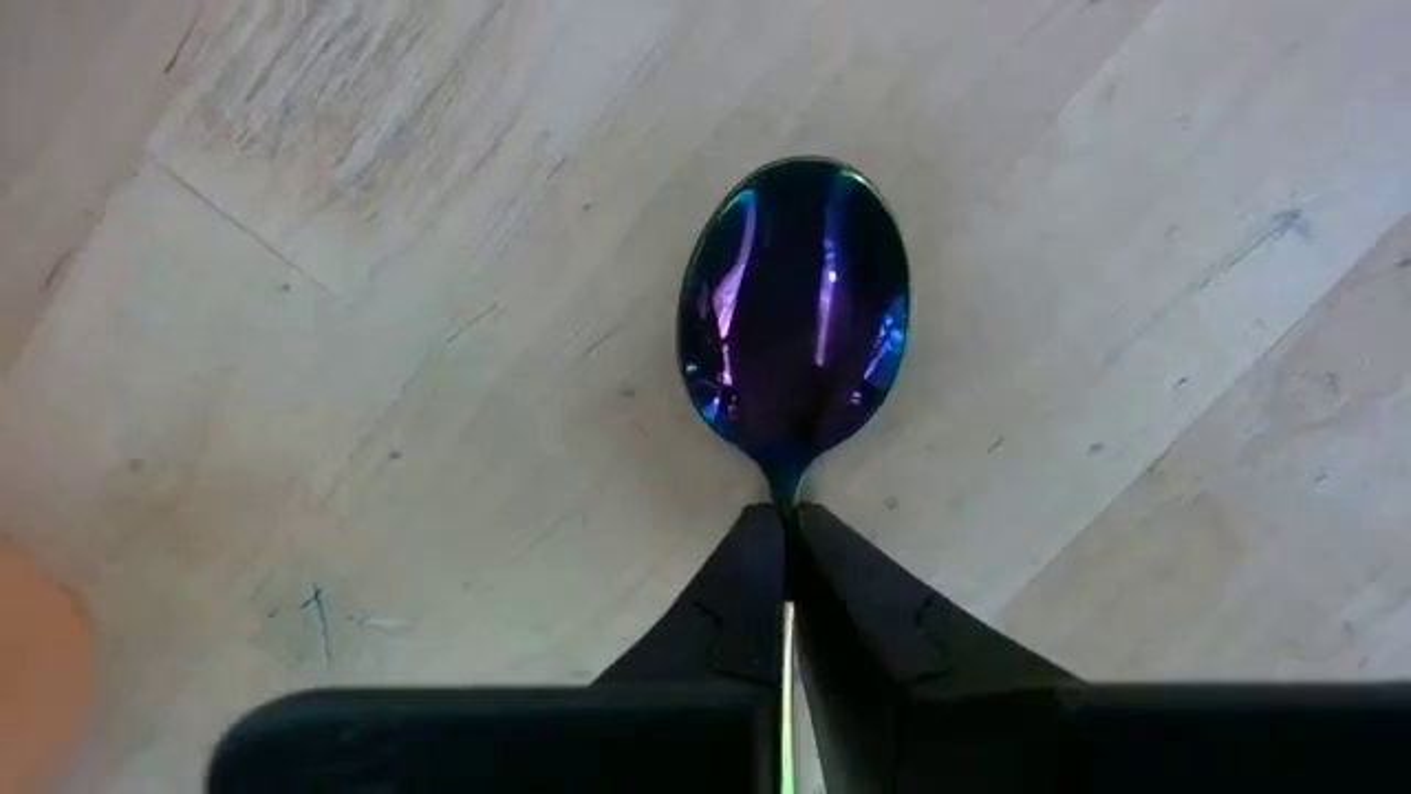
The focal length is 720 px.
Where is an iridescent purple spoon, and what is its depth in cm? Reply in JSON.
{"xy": [796, 290], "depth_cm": 9.3}
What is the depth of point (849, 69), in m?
0.09
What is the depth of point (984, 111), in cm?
8.9
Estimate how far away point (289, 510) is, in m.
0.10
